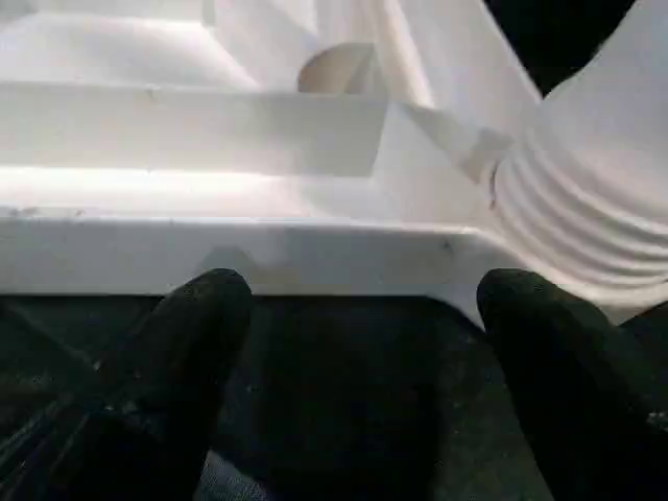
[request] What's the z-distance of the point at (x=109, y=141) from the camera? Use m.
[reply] 0.169 m.
